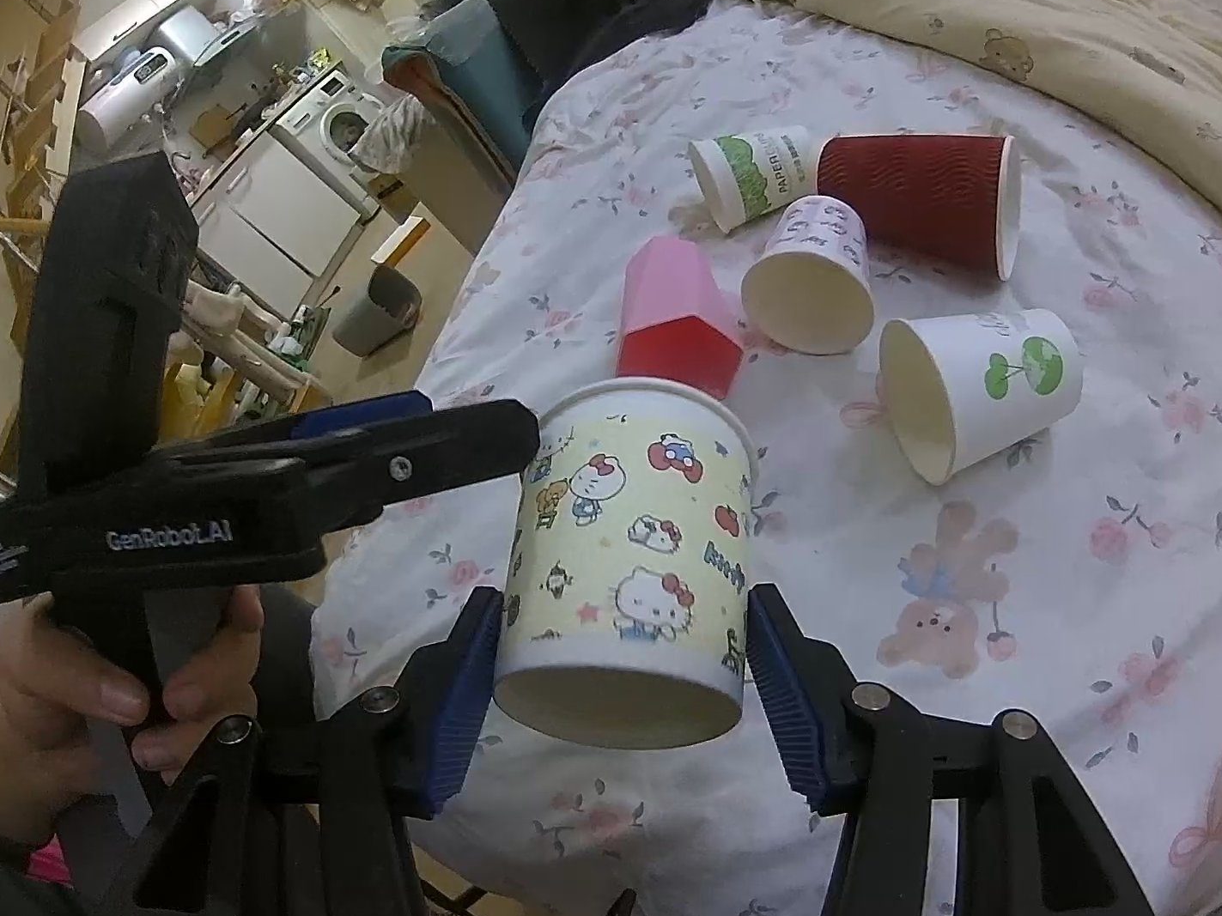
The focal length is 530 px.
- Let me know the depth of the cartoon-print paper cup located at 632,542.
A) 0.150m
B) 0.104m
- B)
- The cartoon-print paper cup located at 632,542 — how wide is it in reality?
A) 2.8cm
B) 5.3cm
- B)
